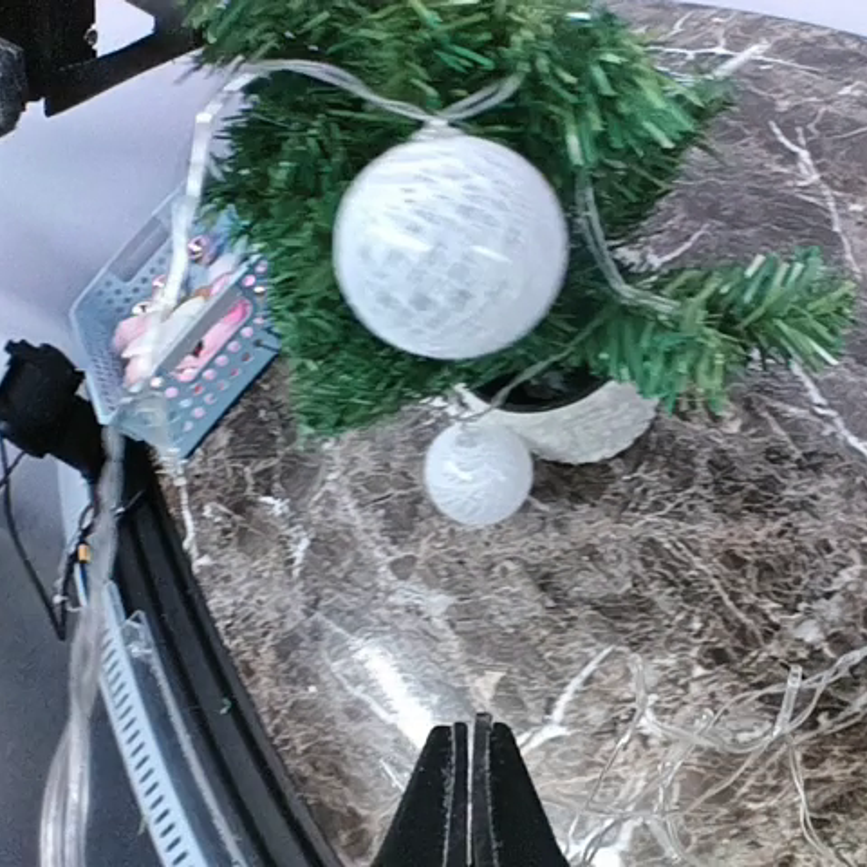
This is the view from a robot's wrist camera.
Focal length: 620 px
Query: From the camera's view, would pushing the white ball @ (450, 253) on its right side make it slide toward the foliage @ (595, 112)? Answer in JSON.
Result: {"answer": "no"}
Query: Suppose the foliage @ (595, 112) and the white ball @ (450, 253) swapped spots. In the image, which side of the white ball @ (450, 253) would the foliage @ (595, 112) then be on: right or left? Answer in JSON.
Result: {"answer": "left"}
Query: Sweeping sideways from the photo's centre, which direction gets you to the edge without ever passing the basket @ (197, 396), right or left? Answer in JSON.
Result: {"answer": "right"}
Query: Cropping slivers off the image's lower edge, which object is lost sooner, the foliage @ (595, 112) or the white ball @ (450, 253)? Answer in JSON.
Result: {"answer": "the white ball"}
